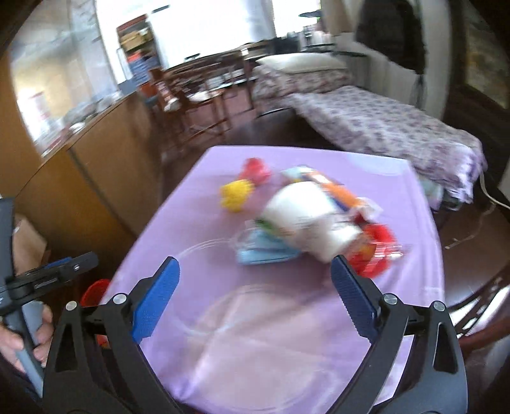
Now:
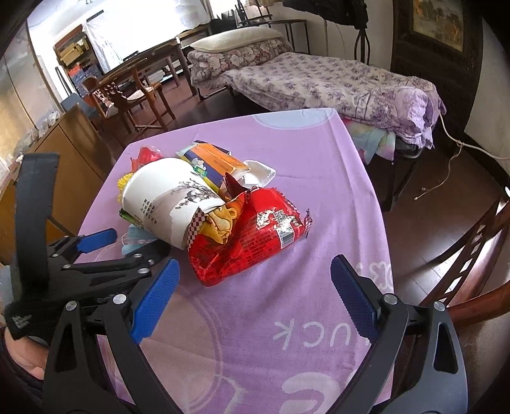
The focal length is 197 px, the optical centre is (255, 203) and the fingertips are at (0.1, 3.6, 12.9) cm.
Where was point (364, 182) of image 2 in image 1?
[430, 228]
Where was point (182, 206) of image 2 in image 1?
[336, 229]
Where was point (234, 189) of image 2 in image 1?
[361, 221]
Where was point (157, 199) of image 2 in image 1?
[314, 219]
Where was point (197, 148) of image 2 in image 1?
[312, 175]
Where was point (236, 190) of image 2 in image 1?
[360, 222]
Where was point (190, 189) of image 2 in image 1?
[336, 216]
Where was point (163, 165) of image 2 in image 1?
[308, 188]
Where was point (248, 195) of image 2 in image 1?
[373, 228]
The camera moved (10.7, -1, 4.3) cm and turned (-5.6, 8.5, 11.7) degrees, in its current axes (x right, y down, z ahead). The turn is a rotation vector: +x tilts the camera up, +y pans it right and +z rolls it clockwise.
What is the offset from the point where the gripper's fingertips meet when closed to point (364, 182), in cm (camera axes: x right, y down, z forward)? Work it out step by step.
In image 1: (430, 228)
Lens distortion: too large to triangulate
Estimated depth ≈ 20.7 cm
Right of the camera ≈ 12.9 cm
Down from the camera ≈ -2.6 cm
Offset = (right, down, depth) − fingertips = (12.9, -2.6, 20.7) − (0.1, 3.6, 12.9) = (12.8, -6.2, 7.8) cm
Would the fingertips close on that exact spot? no
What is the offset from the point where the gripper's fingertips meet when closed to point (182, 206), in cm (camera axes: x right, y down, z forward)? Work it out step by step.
In image 1: (336, 229)
Lens distortion: too large to triangulate
Estimated depth ≈ 14.0 cm
Right of the camera ≈ -5.5 cm
Down from the camera ≈ 0.2 cm
Offset = (right, down, depth) − fingertips = (-5.5, 0.2, 14.0) − (0.1, 3.6, 12.9) = (-5.6, -3.4, 1.1) cm
Would the fingertips close on that exact spot? no
